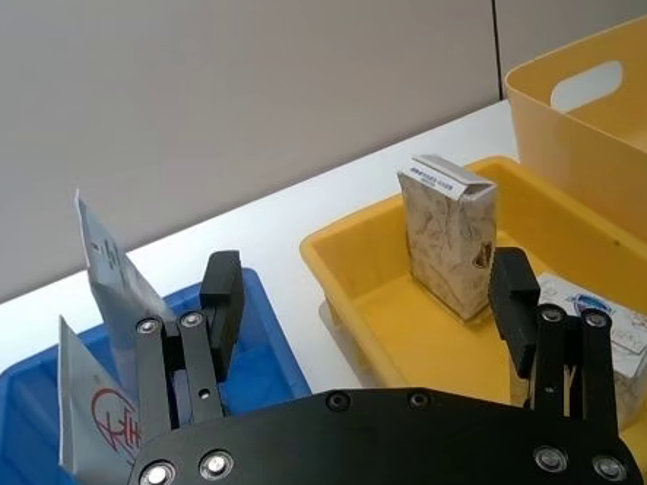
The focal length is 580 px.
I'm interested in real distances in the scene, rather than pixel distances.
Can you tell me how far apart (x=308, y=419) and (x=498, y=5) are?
0.579 meters

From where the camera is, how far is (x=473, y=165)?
0.445 metres

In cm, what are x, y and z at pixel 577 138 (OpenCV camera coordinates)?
(16.8, -6.9, 36.8)

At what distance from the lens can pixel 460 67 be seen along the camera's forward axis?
2.012ft

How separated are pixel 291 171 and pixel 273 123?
59mm

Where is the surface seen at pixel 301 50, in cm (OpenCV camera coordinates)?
(-2.0, -18.0, 52.7)

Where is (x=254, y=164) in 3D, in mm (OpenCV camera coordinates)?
(-68, -79, 574)

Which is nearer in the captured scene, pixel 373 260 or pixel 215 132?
pixel 373 260

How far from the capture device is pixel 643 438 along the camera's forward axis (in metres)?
0.248

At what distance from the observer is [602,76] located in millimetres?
648

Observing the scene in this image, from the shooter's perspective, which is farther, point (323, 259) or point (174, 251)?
point (174, 251)

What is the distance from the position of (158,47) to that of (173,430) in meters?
0.410

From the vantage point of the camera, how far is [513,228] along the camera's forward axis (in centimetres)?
44.5

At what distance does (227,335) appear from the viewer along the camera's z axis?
0.160m

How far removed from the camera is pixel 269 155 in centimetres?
57.5

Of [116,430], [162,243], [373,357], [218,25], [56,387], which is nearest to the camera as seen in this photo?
[116,430]

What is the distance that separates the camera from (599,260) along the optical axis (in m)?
0.363

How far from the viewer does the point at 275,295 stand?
477mm

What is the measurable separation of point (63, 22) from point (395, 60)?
307 millimetres

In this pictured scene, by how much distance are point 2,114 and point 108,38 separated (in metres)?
0.102

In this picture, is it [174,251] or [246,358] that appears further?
[174,251]

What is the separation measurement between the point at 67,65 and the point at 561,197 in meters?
0.387

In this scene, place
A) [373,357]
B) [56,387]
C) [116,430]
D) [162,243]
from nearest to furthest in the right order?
[116,430] < [373,357] < [56,387] < [162,243]
